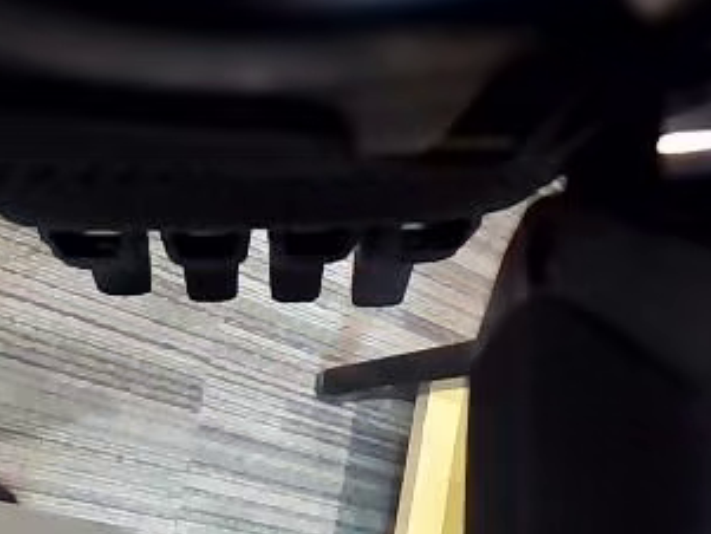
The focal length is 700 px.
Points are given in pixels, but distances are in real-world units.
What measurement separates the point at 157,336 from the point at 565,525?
45.1cm

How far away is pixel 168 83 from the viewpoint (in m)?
0.046

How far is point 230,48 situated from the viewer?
0.045 m

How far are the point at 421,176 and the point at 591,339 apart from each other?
0.060 ft

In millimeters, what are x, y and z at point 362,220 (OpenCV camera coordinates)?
(0, -4, 71)

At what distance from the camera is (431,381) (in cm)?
46.0

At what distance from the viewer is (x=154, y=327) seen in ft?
1.543

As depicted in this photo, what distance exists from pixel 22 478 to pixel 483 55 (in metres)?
0.435

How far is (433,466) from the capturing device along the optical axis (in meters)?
0.468

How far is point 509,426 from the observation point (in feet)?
0.175

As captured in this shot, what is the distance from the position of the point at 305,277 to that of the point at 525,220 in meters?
0.059

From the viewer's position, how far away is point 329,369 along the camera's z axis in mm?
546

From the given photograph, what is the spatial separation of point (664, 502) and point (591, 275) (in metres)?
0.015

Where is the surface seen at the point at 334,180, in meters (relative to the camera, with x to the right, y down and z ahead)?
(-0.002, -0.007, 0.059)

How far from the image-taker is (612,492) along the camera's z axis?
4.4 cm

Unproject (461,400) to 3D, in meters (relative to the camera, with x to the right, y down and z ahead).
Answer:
(0.071, 0.090, 0.479)

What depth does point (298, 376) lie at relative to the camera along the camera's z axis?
1.749ft
